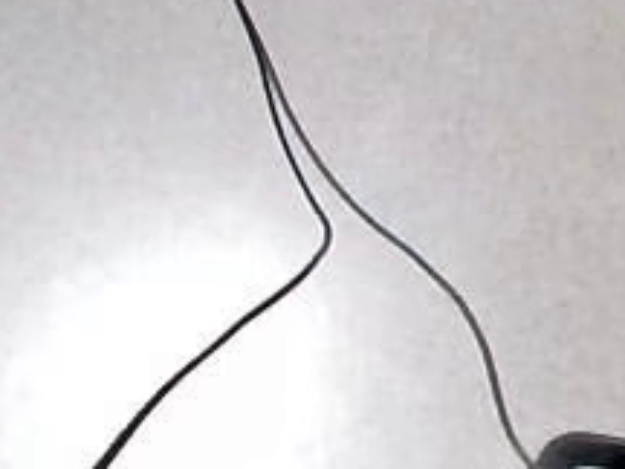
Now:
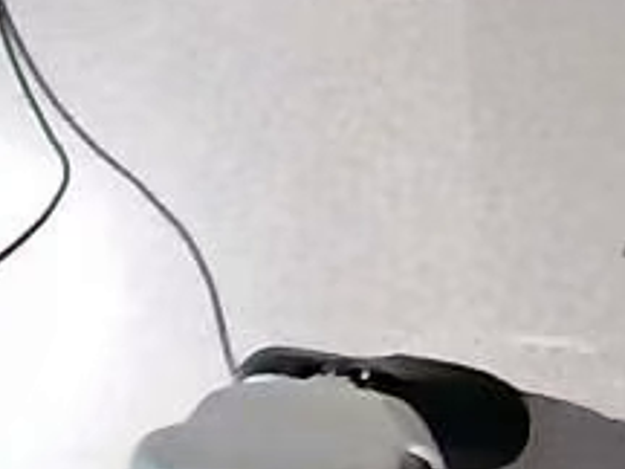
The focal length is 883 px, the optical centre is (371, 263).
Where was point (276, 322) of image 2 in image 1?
[574, 405]
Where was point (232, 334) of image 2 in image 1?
[515, 412]
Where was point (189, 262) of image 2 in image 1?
[467, 334]
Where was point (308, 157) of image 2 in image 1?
[593, 223]
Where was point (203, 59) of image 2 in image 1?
[475, 130]
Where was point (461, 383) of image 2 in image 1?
out of view
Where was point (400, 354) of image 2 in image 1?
out of view
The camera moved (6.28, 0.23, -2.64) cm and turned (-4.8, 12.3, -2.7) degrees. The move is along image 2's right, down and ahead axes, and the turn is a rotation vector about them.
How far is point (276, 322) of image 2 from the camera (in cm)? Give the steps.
Match in image 1: (574, 405)
Lens distortion: small
Without the rotation = (574, 405) rotated by (4.8, -12.3, 2.7) degrees = (375, 332)
Disparity in x = 375 - 276 = 99 px
Pixels from centre = 375 - 371 = 4 px
Depth = (focal length * move right - pixels from centre * move ahead) / disparity = (883 * 6.28 - 4 * (-2.64)) / 99 = (5545.24 - (-10.56)) / 99 = 5555.8 / 99 = 56.1 cm
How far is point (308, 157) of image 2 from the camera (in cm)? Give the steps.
Match in image 1: (593, 223)
Lens distortion: small
Without the rotation = (593, 223) rotated by (4.8, -12.3, 2.7) degrees = (403, 156)
Disparity in x = 403 - 308 = 95 px
Pixels from centre = 403 - 371 = 32 px
Depth = (focal length * move right - pixels from centre * move ahead) / disparity = (883 * 6.28 - 32 * (-2.64)) / 95 = (5545.24 - (-84.48)) / 95 = 5629.72 / 95 = 59.3 cm
